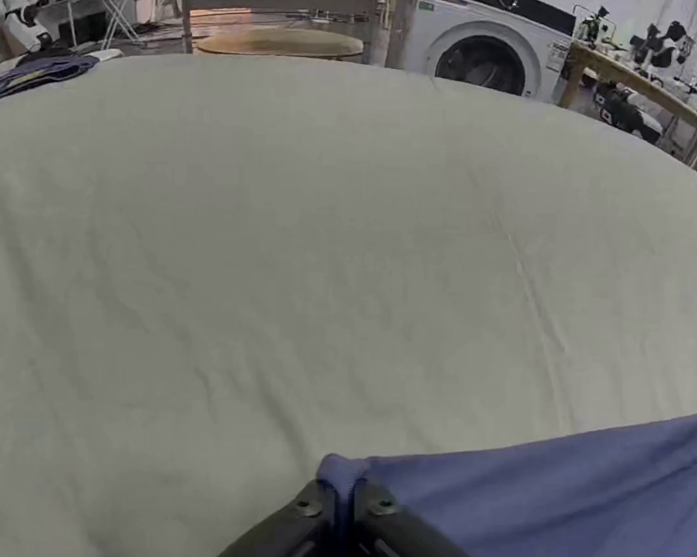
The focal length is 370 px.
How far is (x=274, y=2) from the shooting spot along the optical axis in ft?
3.600

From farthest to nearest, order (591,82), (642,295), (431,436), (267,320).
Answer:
(591,82)
(642,295)
(267,320)
(431,436)

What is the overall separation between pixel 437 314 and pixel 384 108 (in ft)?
1.268

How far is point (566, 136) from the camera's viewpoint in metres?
0.614

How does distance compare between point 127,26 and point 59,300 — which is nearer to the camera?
point 59,300

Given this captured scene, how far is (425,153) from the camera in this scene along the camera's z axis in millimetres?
424

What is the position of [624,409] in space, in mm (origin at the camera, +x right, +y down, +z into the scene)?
(207, 92, 215)

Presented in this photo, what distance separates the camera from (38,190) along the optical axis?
0.923 ft

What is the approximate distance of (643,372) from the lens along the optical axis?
9.50 inches

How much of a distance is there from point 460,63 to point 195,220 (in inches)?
50.75

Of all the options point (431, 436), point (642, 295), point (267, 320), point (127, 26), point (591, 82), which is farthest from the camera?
point (591, 82)

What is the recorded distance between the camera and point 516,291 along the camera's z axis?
280mm

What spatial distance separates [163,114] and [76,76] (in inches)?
15.37

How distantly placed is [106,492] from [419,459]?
0.515 ft

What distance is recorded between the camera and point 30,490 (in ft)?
0.403

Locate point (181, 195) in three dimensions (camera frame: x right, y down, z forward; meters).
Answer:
(-0.143, -0.074, 0.297)

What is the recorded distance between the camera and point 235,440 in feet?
0.558

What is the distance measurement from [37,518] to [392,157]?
0.434 m

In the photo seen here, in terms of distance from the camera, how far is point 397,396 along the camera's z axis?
20.3 cm

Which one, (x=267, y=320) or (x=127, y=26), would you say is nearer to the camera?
(x=267, y=320)

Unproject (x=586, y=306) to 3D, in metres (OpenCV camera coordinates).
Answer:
(0.209, 0.020, 0.283)

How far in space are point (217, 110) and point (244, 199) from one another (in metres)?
0.222
